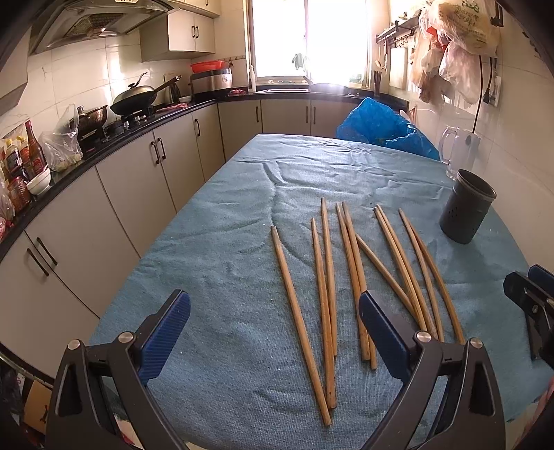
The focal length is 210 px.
the spot at pixel (x=361, y=269) distance from lens = 22.1cm
distance from camera to the spot at pixel (x=409, y=318) = 17.6cm
camera depth of the spot at pixel (x=123, y=118) = 87.8cm
